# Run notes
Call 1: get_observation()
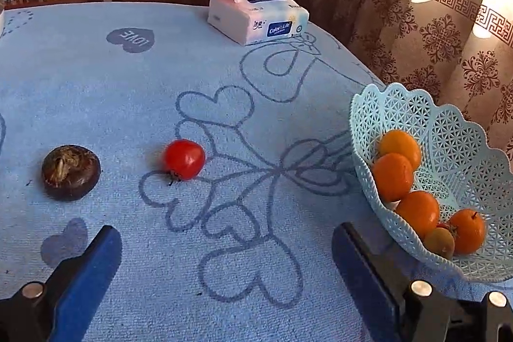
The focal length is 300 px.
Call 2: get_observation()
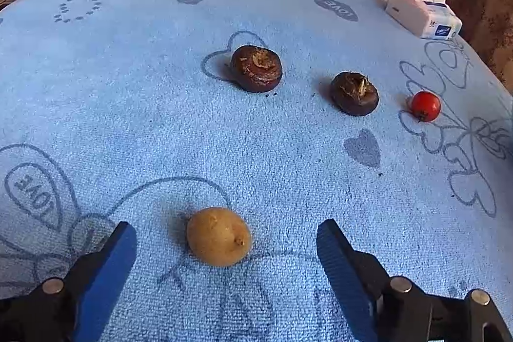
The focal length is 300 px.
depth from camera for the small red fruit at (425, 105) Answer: About 22.2 centimeters.
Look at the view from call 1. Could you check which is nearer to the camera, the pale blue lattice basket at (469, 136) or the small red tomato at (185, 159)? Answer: The small red tomato.
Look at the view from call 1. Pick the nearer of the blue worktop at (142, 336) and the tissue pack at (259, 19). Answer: The blue worktop.
